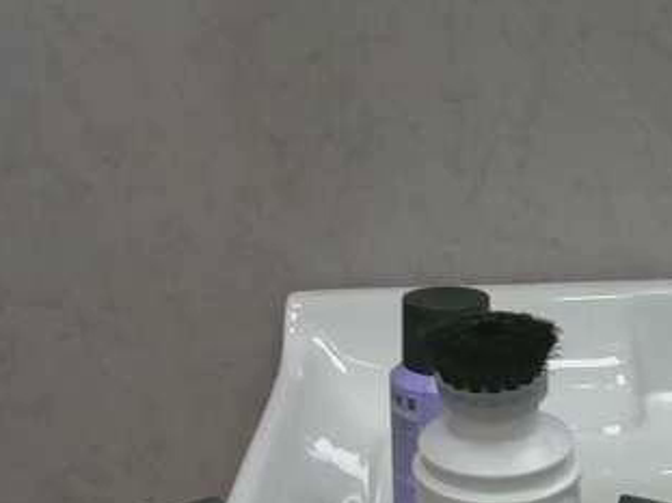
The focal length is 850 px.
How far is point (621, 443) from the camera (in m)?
0.476
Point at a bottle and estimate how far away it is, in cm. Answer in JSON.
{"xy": [495, 467], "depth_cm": 19.6}
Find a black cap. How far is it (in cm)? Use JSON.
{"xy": [428, 307], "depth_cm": 31.3}
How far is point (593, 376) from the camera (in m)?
0.500
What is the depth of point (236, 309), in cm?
55.6
